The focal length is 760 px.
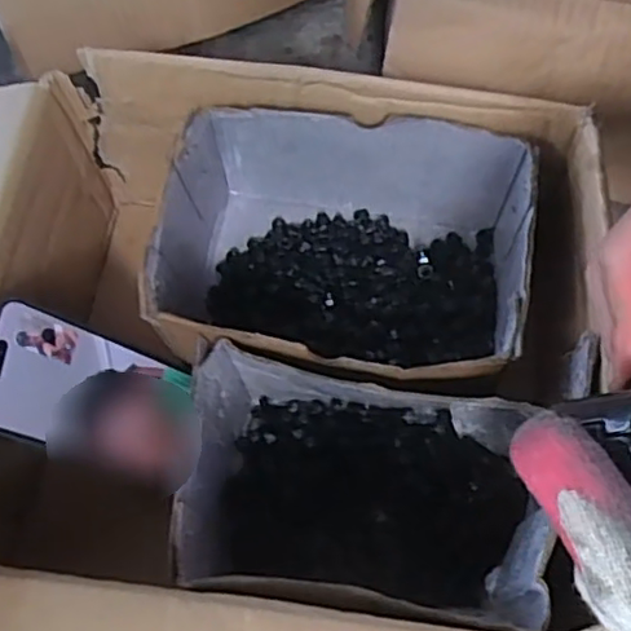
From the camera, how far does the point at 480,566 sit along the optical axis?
41.7 cm

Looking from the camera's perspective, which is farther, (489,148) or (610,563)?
(489,148)

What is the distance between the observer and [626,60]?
480mm

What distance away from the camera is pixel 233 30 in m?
0.641

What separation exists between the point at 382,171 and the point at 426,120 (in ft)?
0.178

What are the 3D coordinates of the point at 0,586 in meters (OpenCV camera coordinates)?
(-0.128, 0.110, 0.313)

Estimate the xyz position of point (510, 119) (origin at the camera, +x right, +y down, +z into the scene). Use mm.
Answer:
(115, -116, 444)

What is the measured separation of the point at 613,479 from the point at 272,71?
12.94 inches

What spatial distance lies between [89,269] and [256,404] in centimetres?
14.7

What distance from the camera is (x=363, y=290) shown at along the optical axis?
0.490 meters

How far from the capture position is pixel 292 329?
0.470m

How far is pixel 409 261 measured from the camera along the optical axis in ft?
1.646

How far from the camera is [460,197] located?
50.1cm

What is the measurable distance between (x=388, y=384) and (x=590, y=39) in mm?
267

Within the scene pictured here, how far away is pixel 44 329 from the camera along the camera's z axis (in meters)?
0.400

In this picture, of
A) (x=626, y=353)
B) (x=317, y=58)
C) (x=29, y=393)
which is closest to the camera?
(x=626, y=353)

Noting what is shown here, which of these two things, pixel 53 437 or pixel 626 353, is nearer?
pixel 626 353

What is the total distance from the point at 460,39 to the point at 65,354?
12.40 inches

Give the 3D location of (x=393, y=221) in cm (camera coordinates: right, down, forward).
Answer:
(5.5, -6.6, 53.3)

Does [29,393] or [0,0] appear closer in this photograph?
[29,393]

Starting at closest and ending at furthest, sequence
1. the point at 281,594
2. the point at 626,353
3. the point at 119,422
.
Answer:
the point at 626,353 → the point at 281,594 → the point at 119,422

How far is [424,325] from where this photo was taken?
46.7cm

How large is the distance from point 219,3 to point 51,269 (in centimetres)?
29.5
